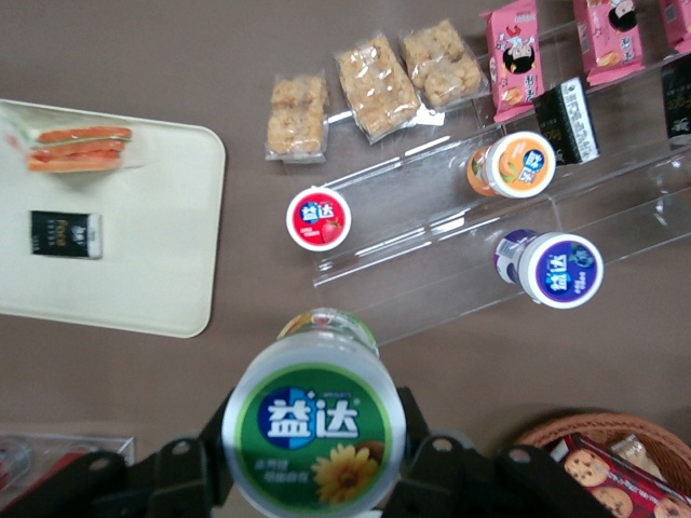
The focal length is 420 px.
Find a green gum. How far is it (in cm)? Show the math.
Pixel: (315, 435)
Edge pixels: (226, 464), (394, 387)
Apparent size = sqrt((394 - 226)^2 + (464 - 387)^2) = 185 px
True size ≈ 5.3 cm
Distance from the camera = focal length * true size / apparent size = 420 * 5.3 / 185 = 12.0 cm
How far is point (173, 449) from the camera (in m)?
0.10
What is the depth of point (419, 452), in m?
0.10
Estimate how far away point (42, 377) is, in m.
0.55
